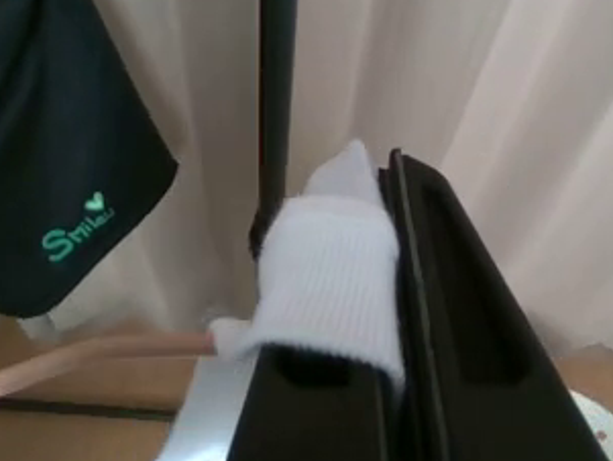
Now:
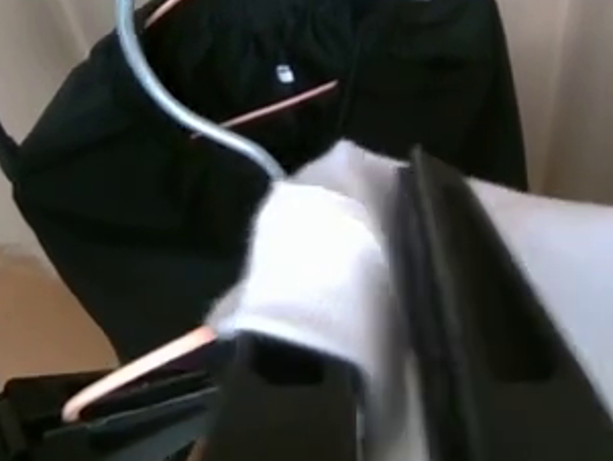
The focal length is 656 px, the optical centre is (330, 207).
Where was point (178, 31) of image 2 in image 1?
out of view
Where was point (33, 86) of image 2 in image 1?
out of view
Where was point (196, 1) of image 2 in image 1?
out of view
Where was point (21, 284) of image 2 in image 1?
out of view
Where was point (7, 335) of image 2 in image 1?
out of view
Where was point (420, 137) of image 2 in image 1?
out of view
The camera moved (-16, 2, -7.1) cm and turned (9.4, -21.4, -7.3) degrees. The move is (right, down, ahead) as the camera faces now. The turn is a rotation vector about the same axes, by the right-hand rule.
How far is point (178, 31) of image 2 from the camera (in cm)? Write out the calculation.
Match in image 1: out of view, so can't triangulate
Depth ≈ 50.6 cm
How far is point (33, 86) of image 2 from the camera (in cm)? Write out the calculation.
Match in image 1: out of view, so can't triangulate
Depth ≈ 102.1 cm
